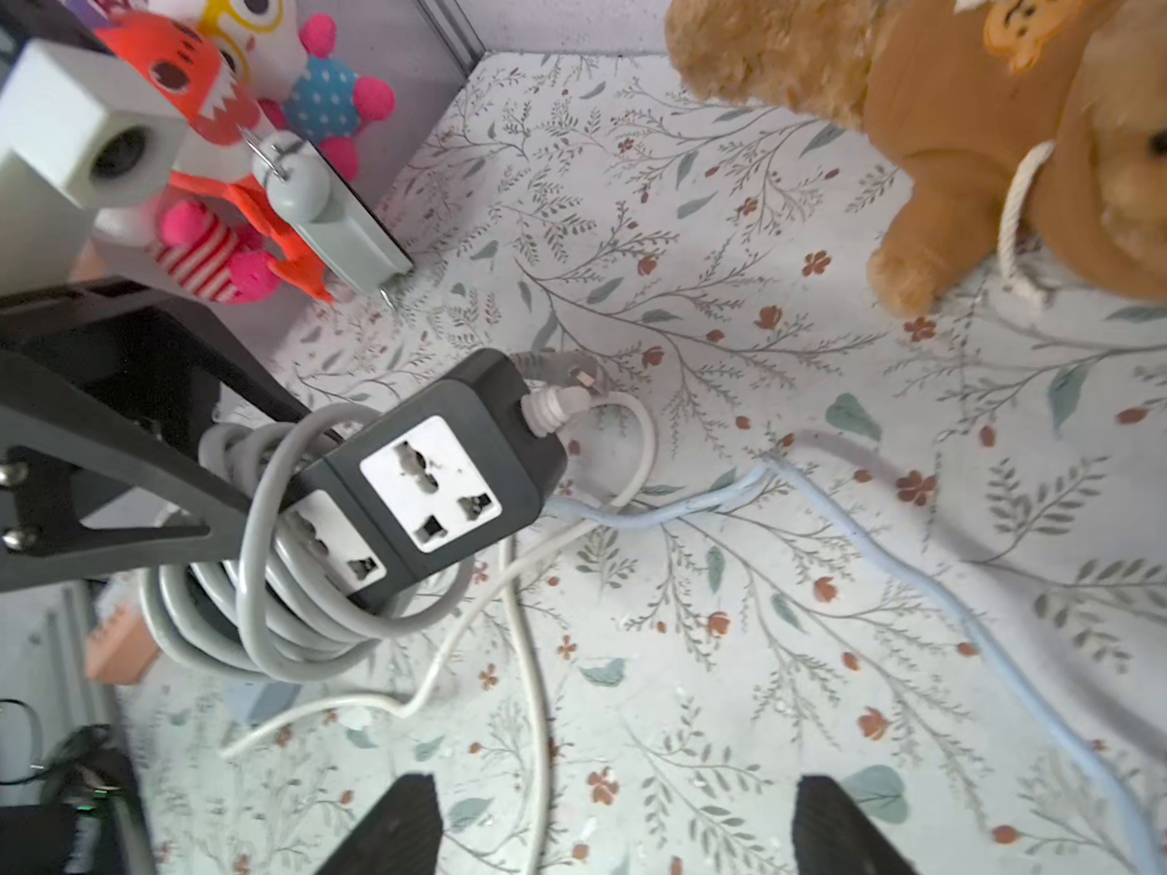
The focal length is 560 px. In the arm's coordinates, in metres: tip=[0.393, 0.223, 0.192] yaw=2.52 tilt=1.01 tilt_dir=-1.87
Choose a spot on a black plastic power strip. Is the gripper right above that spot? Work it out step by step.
Black plastic power strip: at (426, 484)
Going straight down, the gripper lands at: (806, 805)
Error right in the picture ≈ -0.076 m
Error up in the picture ≈ 0.083 m
Picture right, in the arm's axes = (cos(yaw), sin(yaw)) = (cos(2.52), sin(2.52)) = (-0.813, 0.582)
Picture up, in the arm's axes = (-sin(yaw), cos(yaw)) = (-0.582, -0.813)
Move = error right × picture right + error up × picture up = -0.076 × (-0.813, 0.582) + 0.083 × (-0.582, -0.813) = (0.013, -0.112) m
New position = tip + move = (0.393, 0.223) + (0.013, -0.112) = (0.406, 0.111) m
Distance to move = √(0.013² + (-0.112)²) = 0.113 m
Lined up (within 0.02 m)? 0.113 ≥ 0.02, so no
